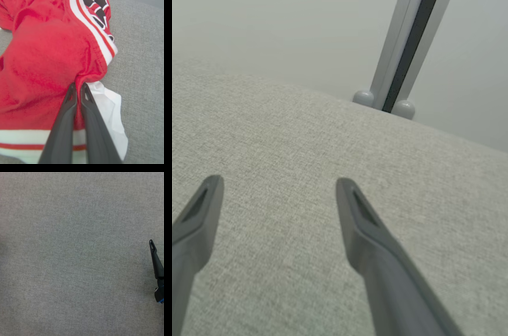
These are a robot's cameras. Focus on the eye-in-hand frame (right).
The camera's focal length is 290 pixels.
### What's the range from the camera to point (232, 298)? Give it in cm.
11.4

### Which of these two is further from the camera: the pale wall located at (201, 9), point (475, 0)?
pale wall located at (201, 9)

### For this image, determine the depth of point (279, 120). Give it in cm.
22.6

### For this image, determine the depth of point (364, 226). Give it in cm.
8.6

